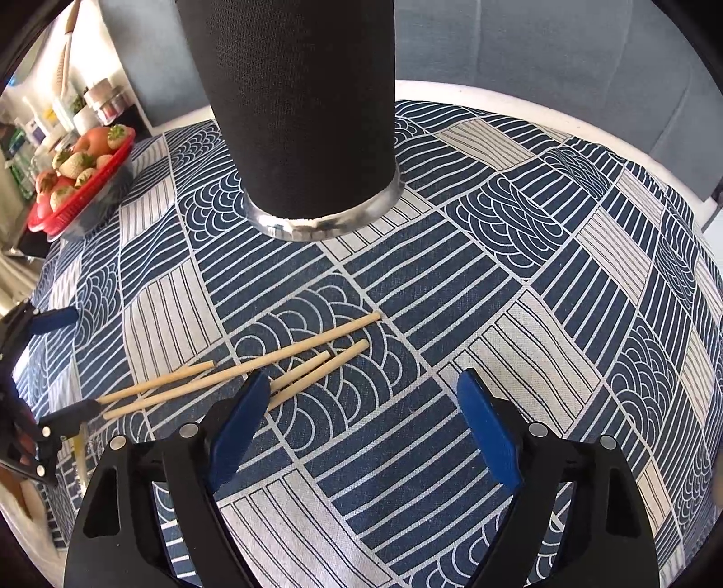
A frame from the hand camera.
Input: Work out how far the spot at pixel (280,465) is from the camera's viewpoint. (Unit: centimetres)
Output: 10.6 centimetres
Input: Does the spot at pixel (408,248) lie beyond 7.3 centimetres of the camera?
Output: yes
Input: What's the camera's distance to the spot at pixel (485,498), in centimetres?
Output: 9.1 centimetres
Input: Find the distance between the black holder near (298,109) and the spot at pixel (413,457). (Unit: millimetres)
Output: 158 millimetres
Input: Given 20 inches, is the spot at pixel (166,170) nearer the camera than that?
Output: yes
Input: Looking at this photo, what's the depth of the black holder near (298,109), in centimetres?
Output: 9.7 centimetres
